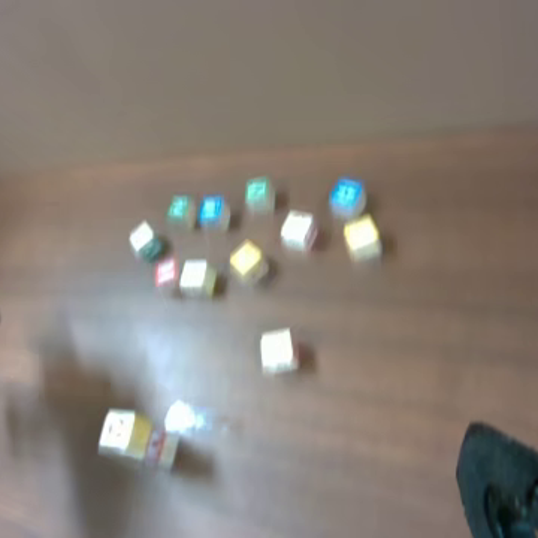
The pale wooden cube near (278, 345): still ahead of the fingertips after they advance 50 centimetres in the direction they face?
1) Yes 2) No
2) No
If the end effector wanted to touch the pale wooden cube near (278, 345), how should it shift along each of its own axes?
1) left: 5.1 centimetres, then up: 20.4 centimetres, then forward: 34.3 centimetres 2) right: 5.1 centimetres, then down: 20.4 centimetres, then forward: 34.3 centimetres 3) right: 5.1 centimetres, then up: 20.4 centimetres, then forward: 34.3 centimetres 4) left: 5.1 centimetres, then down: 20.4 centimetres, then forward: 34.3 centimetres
2) right: 5.1 centimetres, then down: 20.4 centimetres, then forward: 34.3 centimetres
